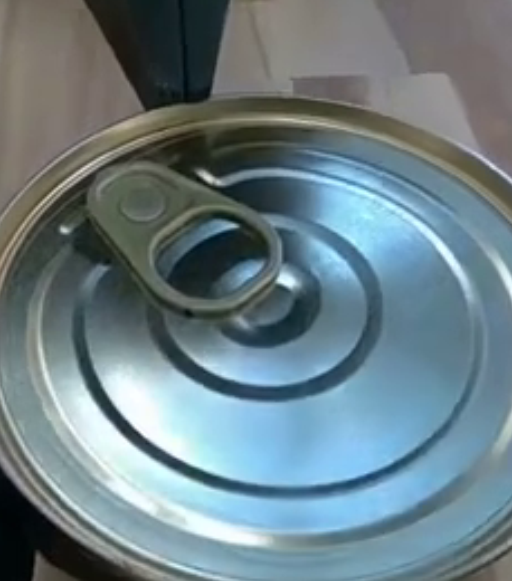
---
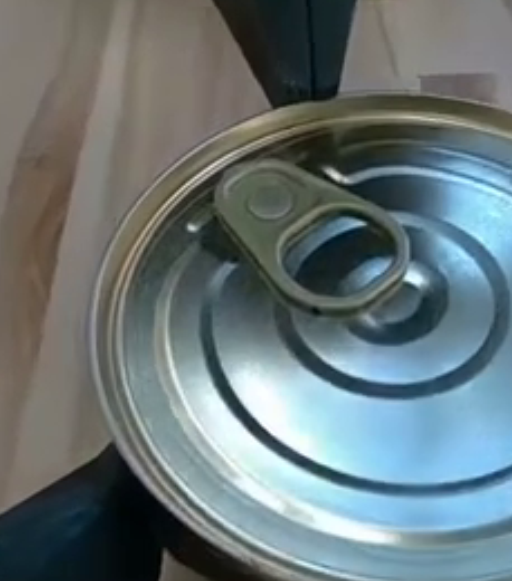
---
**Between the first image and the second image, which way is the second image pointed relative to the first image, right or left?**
Left

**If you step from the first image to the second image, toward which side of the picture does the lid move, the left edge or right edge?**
Right edge

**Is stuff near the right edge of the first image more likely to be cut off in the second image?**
Yes

